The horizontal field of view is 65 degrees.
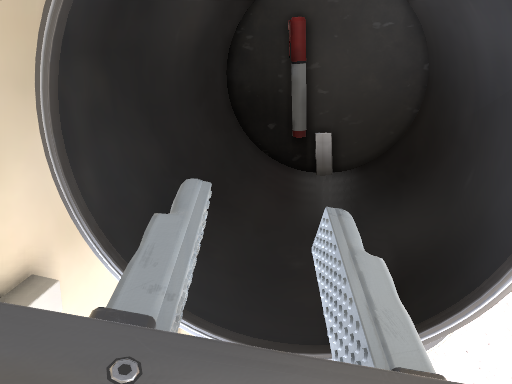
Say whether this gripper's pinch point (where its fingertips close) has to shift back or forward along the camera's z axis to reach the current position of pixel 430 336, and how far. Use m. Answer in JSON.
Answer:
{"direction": "forward", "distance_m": 0.045}

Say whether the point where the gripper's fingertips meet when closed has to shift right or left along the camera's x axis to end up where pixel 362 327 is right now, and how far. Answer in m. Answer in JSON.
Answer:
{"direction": "right", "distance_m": 0.022}

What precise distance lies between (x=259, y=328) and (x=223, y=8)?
0.30 meters

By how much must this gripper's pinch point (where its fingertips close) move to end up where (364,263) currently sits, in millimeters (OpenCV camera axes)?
(29, 12, -35)

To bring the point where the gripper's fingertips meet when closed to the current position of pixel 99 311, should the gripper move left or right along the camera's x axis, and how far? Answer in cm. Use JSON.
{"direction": "left", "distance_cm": 3.2}

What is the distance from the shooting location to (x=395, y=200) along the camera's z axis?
1.150 ft

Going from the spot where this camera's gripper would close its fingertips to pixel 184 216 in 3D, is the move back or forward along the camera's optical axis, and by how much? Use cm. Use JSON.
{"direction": "back", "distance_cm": 3.4}

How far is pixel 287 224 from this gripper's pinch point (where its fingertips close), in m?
0.22

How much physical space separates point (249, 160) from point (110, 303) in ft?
1.28

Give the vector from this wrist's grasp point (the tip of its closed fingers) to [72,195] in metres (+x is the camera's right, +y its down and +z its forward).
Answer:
(-0.101, -0.008, 0.062)

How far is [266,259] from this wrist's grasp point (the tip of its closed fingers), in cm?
16.4

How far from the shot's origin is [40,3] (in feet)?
1.29

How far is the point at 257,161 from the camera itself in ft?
1.58

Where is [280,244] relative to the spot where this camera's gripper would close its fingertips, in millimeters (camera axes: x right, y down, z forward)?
(18, 35, 183)

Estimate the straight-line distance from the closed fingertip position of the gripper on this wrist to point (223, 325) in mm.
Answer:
112

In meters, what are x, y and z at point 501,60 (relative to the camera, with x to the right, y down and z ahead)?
(0.138, -0.074, 0.225)

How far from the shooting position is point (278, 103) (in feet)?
1.61

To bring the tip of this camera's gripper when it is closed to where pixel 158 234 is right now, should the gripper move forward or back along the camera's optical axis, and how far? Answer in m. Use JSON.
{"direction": "back", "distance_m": 0.044}

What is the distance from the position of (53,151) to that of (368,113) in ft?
1.20

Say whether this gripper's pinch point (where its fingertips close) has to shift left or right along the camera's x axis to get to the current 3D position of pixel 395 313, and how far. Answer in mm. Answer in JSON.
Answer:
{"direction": "right", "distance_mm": 32}
